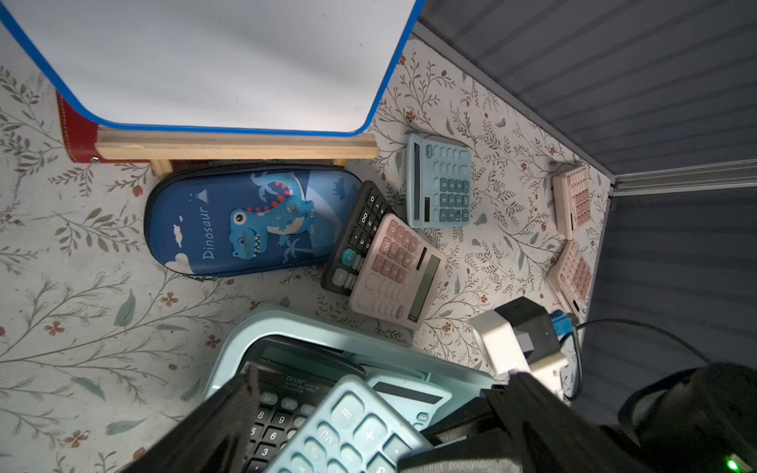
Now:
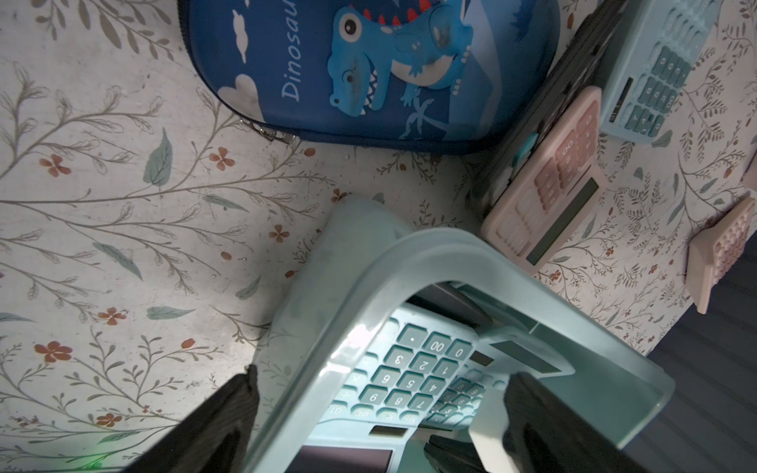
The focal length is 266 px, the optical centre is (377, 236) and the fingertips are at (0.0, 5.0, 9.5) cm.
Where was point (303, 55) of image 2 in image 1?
[214, 236]
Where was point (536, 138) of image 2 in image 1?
[353, 249]
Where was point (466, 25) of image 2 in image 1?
[307, 201]
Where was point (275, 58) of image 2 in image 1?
[198, 241]
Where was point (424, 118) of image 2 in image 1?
[295, 249]
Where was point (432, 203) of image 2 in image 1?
[326, 295]
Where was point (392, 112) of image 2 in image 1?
[273, 251]
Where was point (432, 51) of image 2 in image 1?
[289, 218]
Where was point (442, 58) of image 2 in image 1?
[296, 219]
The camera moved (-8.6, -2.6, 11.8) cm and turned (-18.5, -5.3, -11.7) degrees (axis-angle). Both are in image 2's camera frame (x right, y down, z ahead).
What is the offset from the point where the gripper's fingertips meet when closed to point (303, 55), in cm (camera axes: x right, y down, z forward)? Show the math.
In image 1: (214, 236)
Lens distortion: small, but non-square pixels can throw off triangulation
Depth ≈ 14.0 cm
Right of the camera ≈ -3.9 cm
Down from the camera ≈ -8.9 cm
Offset = (right, down, depth) − fingertips = (-3.9, -8.9, 14.0) − (0.0, 5.0, 9.5) = (-3.9, -13.9, 4.5) cm
Between the fingers? no
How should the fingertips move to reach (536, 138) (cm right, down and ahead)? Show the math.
In image 1: (353, 249)
Lens distortion: small
Corrected for the turn = (353, 249) rotated by (18.5, 5.3, 11.7) degrees = (384, 159)
Disparity in x = 384 − 536 = -152 px
Pixels from centre = 384 − 377 = 7 px
Depth = (focal length × move right − pixels from centre × move ahead) ÷ disparity = (266 × (-8.6) − 7 × 11.8) ÷ (-152) = (-2287.6 − 82.6) ÷ (-152) = -2370.2 ÷ (-152) = 15.6 cm
Right of the camera ≈ 9.4 cm
Down from the camera ≈ -5.4 cm
Offset = (right, down, depth) − fingertips = (9.4, -5.4, 15.6) − (0.0, 5.0, 9.5) = (9.4, -10.4, 6.1) cm
Between the fingers? no
